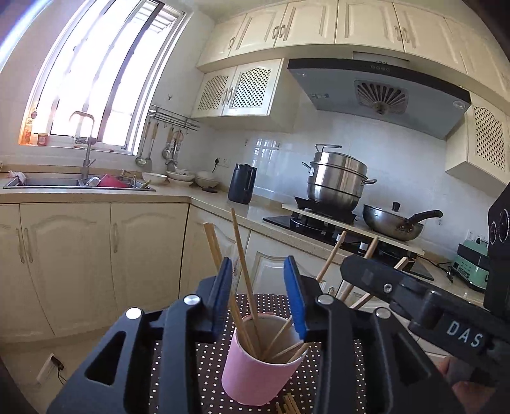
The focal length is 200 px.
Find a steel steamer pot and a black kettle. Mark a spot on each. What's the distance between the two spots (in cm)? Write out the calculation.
Steel steamer pot: pixel (337, 177), depth: about 80.3 cm
Black kettle: pixel (243, 177), depth: about 113.9 cm
Offset across the image: about 43.6 cm
Depth offset = 113.9 - 80.3 = 33.6 cm
Straight-line distance = sqrt(offset across the image^2 + depth offset^2) = sqrt(43.6^2 + 33.6^2) = 55.0 cm
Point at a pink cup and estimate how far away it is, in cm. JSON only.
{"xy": [250, 381], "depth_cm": 14.6}
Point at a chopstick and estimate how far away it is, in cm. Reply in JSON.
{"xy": [286, 326], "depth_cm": 19.4}
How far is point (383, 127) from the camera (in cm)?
96.3
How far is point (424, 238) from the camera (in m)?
0.845
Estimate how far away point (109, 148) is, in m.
1.010
